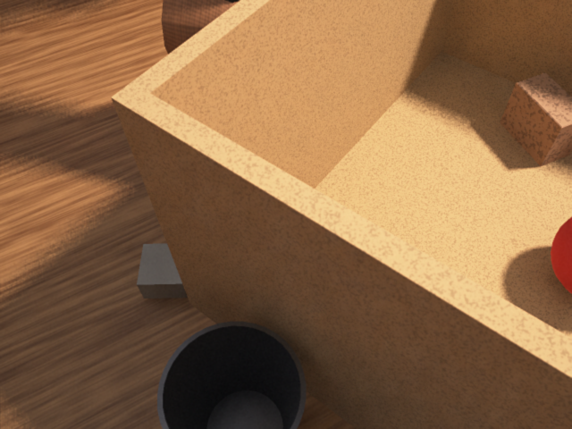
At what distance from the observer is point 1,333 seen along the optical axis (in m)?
0.427

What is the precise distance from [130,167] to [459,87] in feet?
1.124

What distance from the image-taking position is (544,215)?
473 millimetres

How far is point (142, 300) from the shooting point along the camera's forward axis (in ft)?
1.444

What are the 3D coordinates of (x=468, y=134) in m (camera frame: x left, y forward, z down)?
(-0.176, 0.530, -0.077)

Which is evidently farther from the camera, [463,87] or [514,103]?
[463,87]

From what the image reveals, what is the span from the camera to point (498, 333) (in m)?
0.186

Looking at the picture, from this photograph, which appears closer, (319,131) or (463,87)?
(319,131)

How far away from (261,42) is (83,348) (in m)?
0.266

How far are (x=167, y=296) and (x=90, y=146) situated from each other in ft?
0.630

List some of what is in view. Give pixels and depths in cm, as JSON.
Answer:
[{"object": "block", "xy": [159, 273], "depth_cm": 42.6}, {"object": "box", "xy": [540, 118], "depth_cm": 48.2}]

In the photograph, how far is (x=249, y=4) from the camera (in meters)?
0.296

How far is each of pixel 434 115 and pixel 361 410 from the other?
1.037 feet

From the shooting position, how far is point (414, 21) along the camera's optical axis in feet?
1.607

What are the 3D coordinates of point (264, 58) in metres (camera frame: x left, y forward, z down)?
(0.013, 0.322, -0.092)

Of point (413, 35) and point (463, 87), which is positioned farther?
point (463, 87)

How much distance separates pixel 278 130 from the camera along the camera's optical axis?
0.382 m

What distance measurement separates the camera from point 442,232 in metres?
0.466
